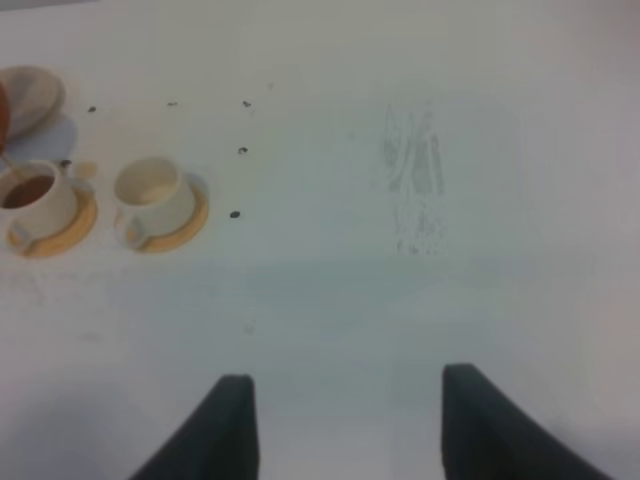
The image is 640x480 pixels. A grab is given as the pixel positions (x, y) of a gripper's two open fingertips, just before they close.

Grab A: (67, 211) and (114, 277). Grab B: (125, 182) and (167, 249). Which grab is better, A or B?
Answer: B

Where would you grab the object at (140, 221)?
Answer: [[107, 230], [204, 186]]

